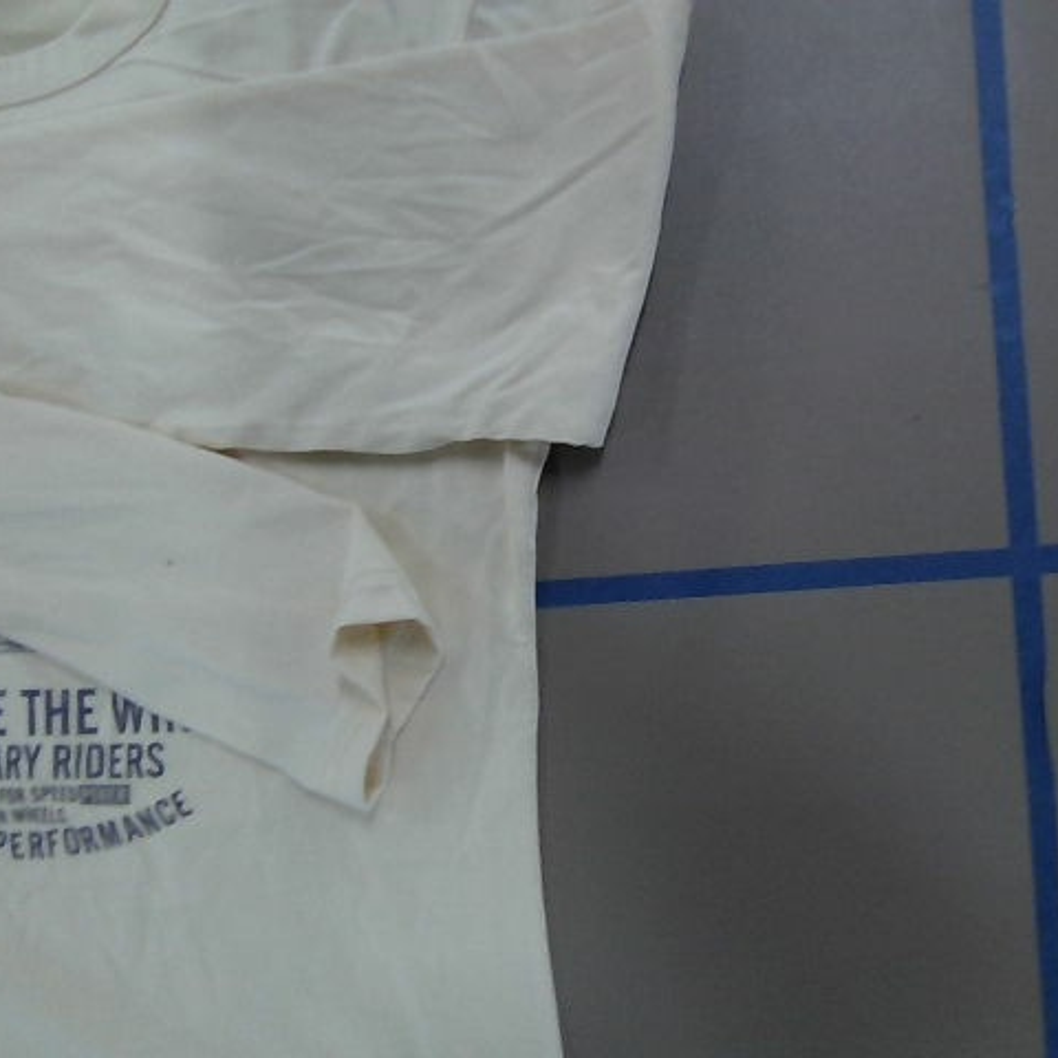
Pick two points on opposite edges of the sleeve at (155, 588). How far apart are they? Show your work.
Physical span ≈ 9.4 cm
Endpoints: (108, 684), (221, 457)
Apparent span = √((221 − 108)² + (684 − 457)²) = 254 px
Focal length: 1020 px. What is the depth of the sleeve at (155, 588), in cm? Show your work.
Depth = focal length × physical span ÷ apparent span = 1020 × 9.4 ÷ 254 = 37.7 cm
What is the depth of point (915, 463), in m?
0.35
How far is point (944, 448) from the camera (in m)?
0.35
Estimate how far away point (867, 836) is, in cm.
35.6
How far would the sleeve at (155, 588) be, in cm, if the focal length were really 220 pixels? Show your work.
Depth = focal length × physical span ÷ apparent span = 220 × 9.4 ÷ 254 = 8.1 cm
